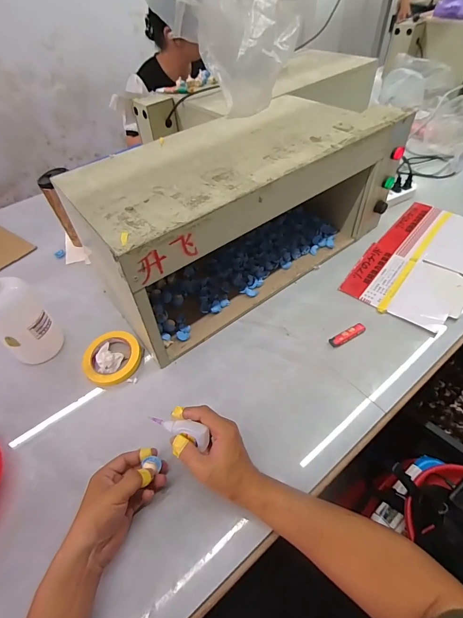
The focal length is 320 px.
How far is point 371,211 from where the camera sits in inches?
30.86

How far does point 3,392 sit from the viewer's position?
621 millimetres

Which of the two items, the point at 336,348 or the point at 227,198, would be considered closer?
the point at 227,198

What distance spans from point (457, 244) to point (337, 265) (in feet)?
0.952

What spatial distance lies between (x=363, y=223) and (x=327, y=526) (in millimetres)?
647

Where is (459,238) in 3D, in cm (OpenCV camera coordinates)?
(54.6, -17.2, 78.8)

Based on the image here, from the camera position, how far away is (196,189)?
19.72 inches

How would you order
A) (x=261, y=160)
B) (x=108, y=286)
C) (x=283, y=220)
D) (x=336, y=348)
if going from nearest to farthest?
(x=261, y=160)
(x=336, y=348)
(x=108, y=286)
(x=283, y=220)

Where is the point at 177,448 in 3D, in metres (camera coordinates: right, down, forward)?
(-0.072, 0.183, 0.430)

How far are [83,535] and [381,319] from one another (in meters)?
0.606

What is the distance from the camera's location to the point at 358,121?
2.050 ft

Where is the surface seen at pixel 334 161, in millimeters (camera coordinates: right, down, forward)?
(182, -264, 573)

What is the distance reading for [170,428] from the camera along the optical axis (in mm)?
445

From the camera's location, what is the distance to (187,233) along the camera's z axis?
45.8 cm

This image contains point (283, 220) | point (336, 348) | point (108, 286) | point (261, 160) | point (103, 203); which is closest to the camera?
point (103, 203)

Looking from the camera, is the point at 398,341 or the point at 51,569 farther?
the point at 398,341

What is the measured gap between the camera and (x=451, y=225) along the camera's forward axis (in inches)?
32.29

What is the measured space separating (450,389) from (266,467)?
2.371 ft

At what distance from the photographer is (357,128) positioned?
2.000 feet

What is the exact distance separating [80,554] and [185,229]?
419 millimetres

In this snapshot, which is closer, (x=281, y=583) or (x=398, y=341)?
(x=281, y=583)

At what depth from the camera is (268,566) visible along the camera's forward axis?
50.8 cm

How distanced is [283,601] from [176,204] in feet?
1.962
